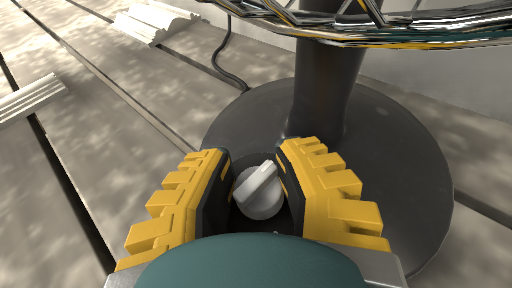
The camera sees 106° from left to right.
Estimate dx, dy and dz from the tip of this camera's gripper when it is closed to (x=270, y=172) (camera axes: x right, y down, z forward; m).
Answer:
(0.009, -0.001, -0.006)

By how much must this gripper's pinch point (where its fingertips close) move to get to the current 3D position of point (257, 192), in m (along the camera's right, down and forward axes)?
(0.001, 0.010, -0.006)

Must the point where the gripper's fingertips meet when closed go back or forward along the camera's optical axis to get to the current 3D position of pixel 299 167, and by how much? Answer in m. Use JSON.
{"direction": "back", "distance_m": 0.027}

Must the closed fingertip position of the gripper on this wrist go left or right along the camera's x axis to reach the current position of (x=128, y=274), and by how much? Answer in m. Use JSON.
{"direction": "left", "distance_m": 0.036}

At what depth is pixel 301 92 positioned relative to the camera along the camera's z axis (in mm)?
109

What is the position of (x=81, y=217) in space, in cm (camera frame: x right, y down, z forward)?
(-16.4, 6.9, 18.3)

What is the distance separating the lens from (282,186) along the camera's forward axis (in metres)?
0.12

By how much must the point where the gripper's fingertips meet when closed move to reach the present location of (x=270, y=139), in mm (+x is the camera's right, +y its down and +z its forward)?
(12, -21, 40)

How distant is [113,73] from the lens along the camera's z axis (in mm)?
313

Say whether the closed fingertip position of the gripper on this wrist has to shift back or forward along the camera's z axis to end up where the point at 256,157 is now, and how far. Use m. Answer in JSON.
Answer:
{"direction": "forward", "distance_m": 0.031}

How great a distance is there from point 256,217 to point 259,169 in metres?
0.03

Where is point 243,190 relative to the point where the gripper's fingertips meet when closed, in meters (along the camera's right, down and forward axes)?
(-0.006, 0.008, -0.010)

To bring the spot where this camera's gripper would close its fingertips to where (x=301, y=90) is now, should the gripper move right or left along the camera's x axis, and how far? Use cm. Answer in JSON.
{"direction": "right", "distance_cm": 2.6}

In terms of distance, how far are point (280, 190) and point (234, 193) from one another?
0.092 feet

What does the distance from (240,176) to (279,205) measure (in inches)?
1.18

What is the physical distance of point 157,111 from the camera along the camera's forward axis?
0.25 m

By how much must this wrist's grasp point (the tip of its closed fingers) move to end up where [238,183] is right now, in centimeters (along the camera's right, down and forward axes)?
(-1.0, 0.7, 0.4)

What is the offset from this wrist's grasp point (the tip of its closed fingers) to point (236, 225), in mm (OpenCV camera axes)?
(-12, 33, 5)

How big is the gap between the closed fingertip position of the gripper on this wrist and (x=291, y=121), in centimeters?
4.6

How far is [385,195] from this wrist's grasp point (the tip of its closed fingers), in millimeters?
91
